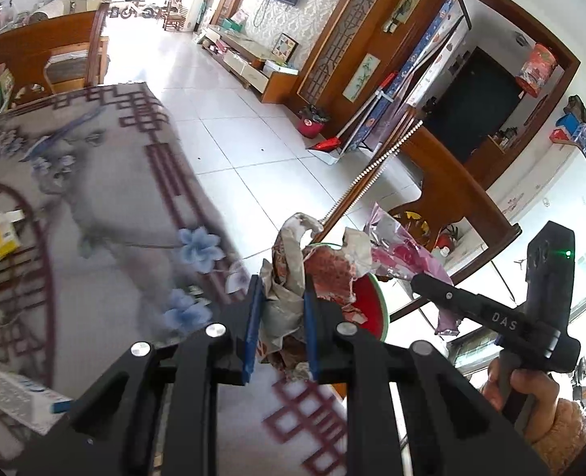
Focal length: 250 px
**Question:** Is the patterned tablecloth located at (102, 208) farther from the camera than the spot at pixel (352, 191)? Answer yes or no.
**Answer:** No.

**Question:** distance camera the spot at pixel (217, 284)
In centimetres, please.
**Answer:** Roughly 28.0 cm.

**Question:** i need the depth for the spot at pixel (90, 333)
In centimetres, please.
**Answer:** 18.0 cm.

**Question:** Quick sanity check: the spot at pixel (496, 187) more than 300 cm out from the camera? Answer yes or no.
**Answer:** No.

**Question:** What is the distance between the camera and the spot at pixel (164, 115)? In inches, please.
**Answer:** 16.1 in from the camera.

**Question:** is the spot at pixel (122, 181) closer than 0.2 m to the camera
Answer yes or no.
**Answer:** No.

